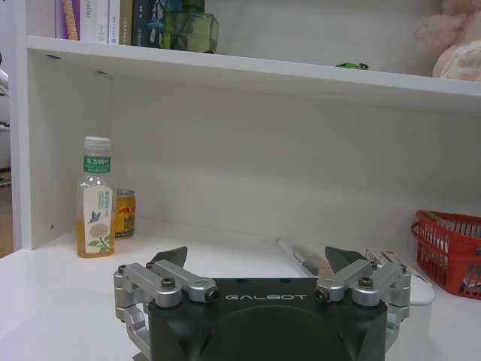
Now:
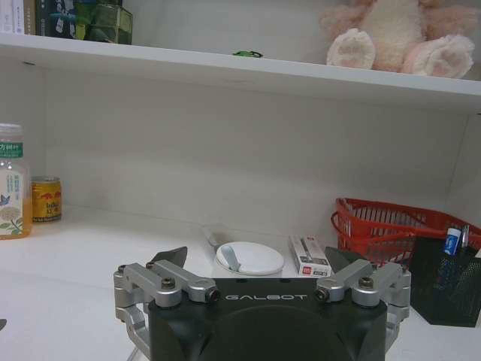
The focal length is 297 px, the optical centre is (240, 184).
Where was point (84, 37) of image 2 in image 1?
[170, 47]
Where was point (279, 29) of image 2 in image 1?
[360, 38]
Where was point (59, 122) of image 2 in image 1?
[124, 132]
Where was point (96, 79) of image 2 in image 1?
[166, 87]
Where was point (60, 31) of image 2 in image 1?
[152, 40]
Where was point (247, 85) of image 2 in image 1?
[336, 96]
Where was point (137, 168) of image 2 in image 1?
[205, 179]
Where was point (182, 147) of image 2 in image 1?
[254, 157]
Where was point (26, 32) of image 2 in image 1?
[121, 42]
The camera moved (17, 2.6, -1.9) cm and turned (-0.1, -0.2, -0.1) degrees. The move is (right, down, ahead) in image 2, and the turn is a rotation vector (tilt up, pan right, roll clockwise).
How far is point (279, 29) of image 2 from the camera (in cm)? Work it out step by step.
In image 1: (360, 38)
Lens distortion: small
Without the rotation = (360, 38) rotated by (0.1, 0.2, 0.1) degrees = (362, 37)
Disparity in x = 362 - 279 = 83 px
Pixels from centre = 362 - 240 = 122 px
Depth = (focal length × move right - pixels from centre × move ahead) / disparity = (297 × 17 - 122 × (-1.9)) / 83 = (5049 - (-231.8)) / 83 = 5280.8 / 83 = 63.6 cm
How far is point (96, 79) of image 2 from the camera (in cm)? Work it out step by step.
In image 1: (166, 87)
Lens distortion: small
Without the rotation = (166, 87) rotated by (0.1, 0.2, 0.1) degrees = (167, 86)
Disparity in x = 167 - 96 = 71 px
Pixels from centre = 167 - 240 = -73 px
Depth = (focal length × move right - pixels from centre × move ahead) / disparity = (297 × 17 - (-73) × (-1.9)) / 71 = (5049 - 138.7) / 71 = 4910.3 / 71 = 69.2 cm
